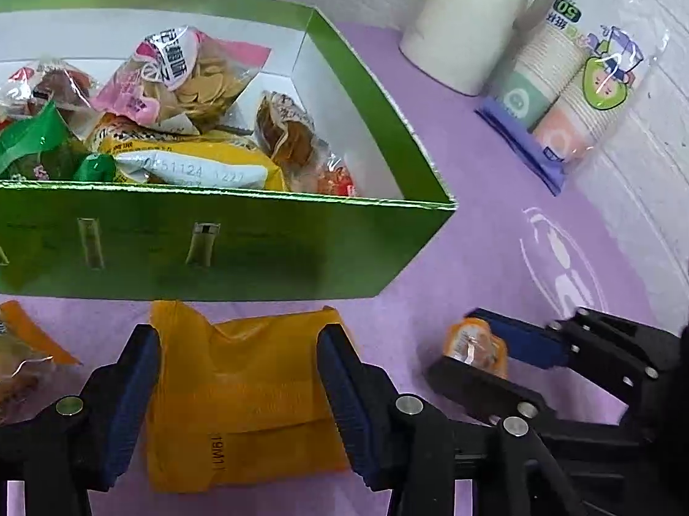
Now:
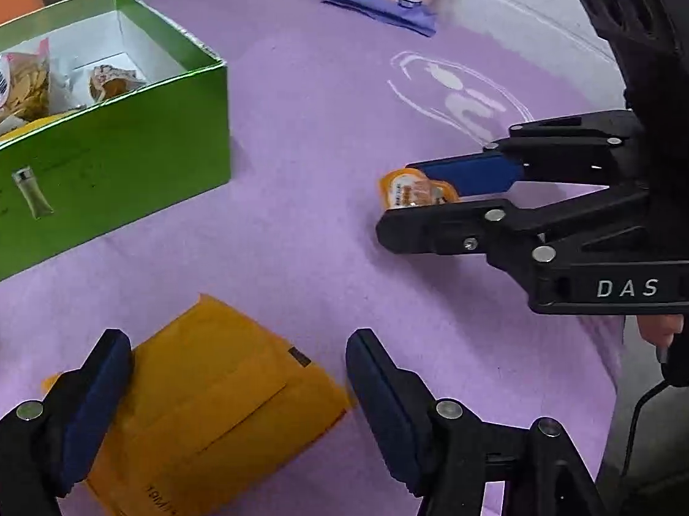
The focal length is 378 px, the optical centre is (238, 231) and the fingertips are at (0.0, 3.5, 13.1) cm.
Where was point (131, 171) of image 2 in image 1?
[312, 264]
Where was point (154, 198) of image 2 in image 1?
[303, 290]
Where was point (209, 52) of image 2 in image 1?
[441, 181]
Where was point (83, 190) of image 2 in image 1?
[252, 262]
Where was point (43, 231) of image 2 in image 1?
[175, 278]
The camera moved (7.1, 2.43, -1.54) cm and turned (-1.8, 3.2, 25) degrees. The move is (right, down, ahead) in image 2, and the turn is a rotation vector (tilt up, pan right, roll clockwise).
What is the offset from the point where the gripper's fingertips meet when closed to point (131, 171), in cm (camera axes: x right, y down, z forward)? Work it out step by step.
In image 1: (312, 264)
Lens distortion: small
With the camera's turn undone = (312, 264) rotated by (1.8, -3.2, -25) degrees = (295, 223)
Parallax in x = 295 - 131 = 164 px
Pixels from centre = 295 - 238 = 57 px
Depth = (focal length * move right - pixels from centre * move ahead) / parallax = (378 * 7.1 - 57 * (-1.54)) / 164 = (2683.8 - (-87.78)) / 164 = 2771.58 / 164 = 16.9 cm
Right of the camera ~ -5.0 cm
Down from the camera ~ -2.8 cm
From the fingertips = (right, down, depth) - fingertips = (-5.0, -2.8, 16.9) - (0.0, 3.5, 13.1) = (-5.0, -6.3, 3.8) cm
Is that point where the fingertips would close? no
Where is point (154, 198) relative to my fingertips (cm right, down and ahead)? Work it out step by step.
In image 1: (303, 290)
Lens distortion: small
With the camera's turn undone = (303, 290) rotated by (1.8, -3.2, -25) degrees = (298, 250)
Parallax in x = 298 - 154 = 144 px
Pixels from centre = 298 - 238 = 60 px
Depth = (focal length * move right - pixels from centre * move ahead) / parallax = (378 * 7.1 - 60 * (-1.54)) / 144 = (2683.8 - (-92.4)) / 144 = 2776.2 / 144 = 19.3 cm
Right of the camera = (x - centre x) * depth / focal length = (154 - 238) * 19.3 / 378 = -4.3 cm
Down from the camera = (y - centre y) * depth / focal length = (198 - 231) * 19.3 / 378 = -1.7 cm
From the fingertips = (right, down, depth) - fingertips = (-4.3, -1.7, 19.3) - (0.0, 3.5, 13.1) = (-4.3, -5.2, 6.2) cm
Is that point where the fingertips would close? no
